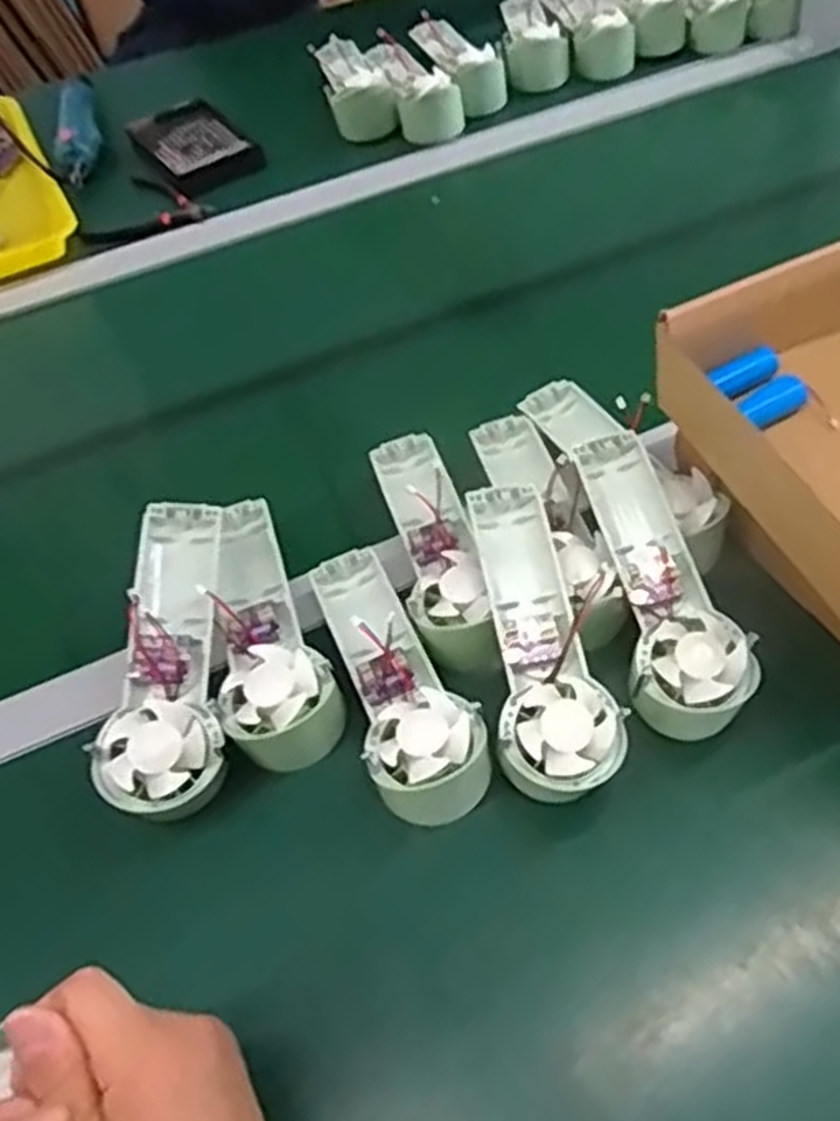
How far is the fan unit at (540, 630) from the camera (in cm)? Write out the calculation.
Opposite edges: (532, 489), (571, 802)
True size across the line of sight ≈ 17.1 cm
Apparent size = √((571 - 532)² + (802 - 489)²) = 315 px
Focal length ≈ 930 px
Distance = focal length × true size / apparent size = 930 × 17.1 / 315 = 50.5 cm
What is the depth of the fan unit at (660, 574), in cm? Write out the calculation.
Opposite edges: (628, 431), (707, 739)
True size across the line of sight ≈ 17.6 cm
Apparent size = √((707 - 628)² + (739 - 431)²) = 318 px
Distance = focal length × true size / apparent size = 930 × 17.6 / 318 = 51.5 cm
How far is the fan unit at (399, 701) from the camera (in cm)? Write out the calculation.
Opposite edges: (351, 550), (454, 822)
True size across the line of sight ≈ 16.3 cm
Apparent size = √((454 - 351)² + (822 - 550)²) = 291 px
Distance = focal length × true size / apparent size = 930 × 16.3 / 291 = 52.1 cm
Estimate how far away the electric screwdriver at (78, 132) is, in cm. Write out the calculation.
Opposite edges: (86, 78), (72, 187)
True size across the line of sight ≈ 10.9 cm
Apparent size = √((86 - 72)² + (187 - 78)²) = 110 px
Distance = focal length × true size / apparent size = 930 × 10.9 / 110 = 92.2 cm
